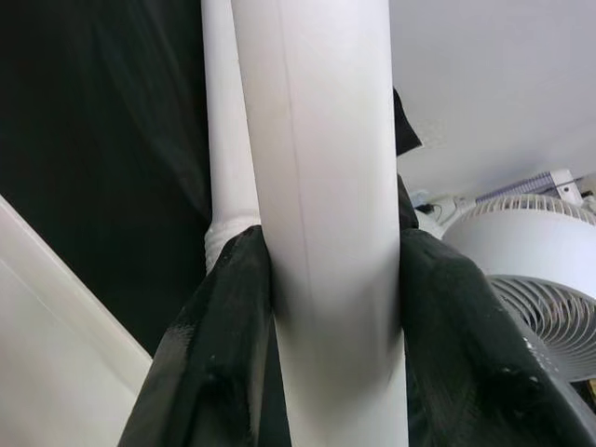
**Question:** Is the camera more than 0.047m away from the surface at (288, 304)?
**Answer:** Yes.

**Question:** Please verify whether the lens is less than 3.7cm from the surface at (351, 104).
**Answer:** No.

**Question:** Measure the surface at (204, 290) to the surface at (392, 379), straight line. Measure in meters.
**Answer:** That's roughly 0.050m.

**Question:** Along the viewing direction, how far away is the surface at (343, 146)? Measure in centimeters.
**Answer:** I'd estimate 7.2cm.

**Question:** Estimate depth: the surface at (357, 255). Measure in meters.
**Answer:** Roughly 0.075m from the viewpoint.

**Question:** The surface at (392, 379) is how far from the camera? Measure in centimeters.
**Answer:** The depth is 8.7cm.

